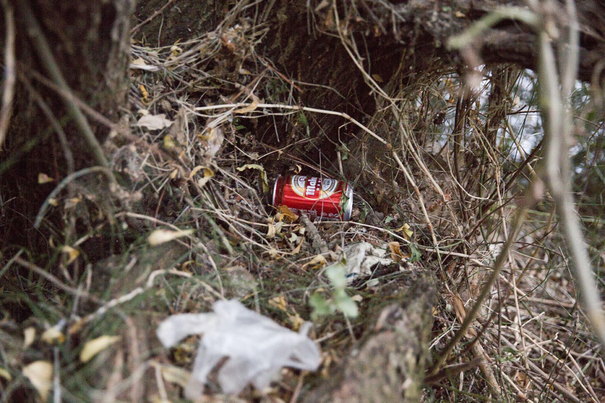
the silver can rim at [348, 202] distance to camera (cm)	76.6
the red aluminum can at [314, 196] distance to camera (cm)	77.0
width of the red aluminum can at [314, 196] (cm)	6.3
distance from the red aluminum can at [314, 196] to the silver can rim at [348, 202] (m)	0.053
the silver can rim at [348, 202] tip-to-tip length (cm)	5.7
